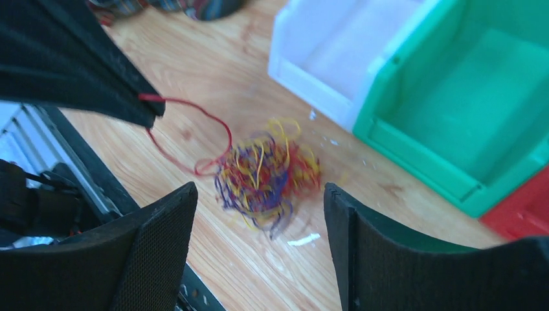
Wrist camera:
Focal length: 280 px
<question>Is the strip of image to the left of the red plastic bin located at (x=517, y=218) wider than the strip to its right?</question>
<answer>Yes</answer>
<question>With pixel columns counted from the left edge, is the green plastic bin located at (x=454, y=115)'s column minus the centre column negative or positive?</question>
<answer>Positive</answer>
